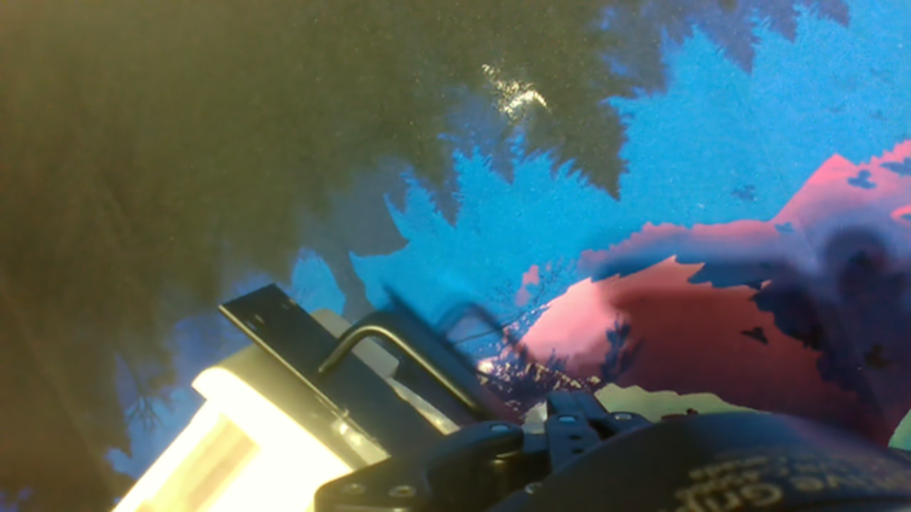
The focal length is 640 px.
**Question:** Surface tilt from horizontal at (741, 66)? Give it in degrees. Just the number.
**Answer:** 0

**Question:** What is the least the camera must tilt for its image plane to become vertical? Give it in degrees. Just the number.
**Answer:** 78

